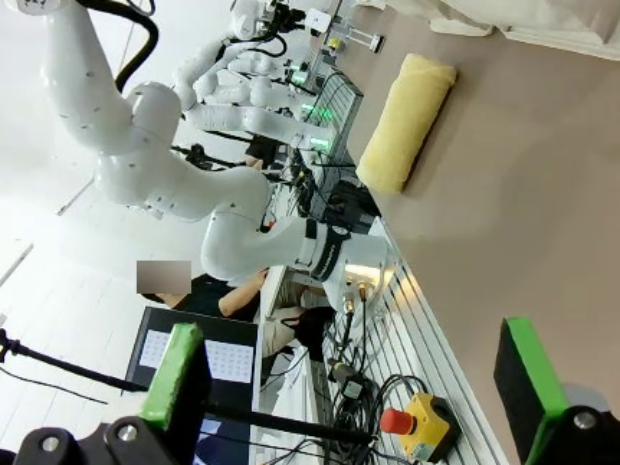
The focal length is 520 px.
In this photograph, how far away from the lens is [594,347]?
0.332 meters

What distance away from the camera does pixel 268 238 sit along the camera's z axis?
1.077 meters

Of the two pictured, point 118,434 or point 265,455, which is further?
point 265,455

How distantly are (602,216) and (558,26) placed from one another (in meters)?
0.164

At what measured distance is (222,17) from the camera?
14.486 ft

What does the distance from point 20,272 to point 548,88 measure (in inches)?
162.52

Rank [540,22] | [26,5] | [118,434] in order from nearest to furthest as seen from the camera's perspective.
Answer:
[118,434]
[540,22]
[26,5]

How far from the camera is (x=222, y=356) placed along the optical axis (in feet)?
4.704

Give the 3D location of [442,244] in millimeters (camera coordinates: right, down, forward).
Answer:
(159, 15, 617)

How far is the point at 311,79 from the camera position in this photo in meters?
3.874

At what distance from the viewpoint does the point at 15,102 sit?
13.976 feet

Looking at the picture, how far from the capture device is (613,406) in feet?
0.974

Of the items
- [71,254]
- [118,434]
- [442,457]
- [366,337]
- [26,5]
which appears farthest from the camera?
[71,254]

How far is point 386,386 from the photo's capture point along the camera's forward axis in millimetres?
955

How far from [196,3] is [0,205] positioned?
2.593 metres

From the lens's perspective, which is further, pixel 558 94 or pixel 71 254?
pixel 71 254

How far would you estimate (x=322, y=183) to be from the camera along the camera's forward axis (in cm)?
221.0

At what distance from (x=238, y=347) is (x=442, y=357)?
78.9 cm

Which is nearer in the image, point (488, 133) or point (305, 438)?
point (488, 133)

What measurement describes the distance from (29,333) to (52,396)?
587mm

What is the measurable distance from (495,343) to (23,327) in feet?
11.780

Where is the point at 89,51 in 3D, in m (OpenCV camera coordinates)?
(-0.264, -0.209, 0.556)

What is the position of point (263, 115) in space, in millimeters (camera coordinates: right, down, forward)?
(-198, -487, 2154)
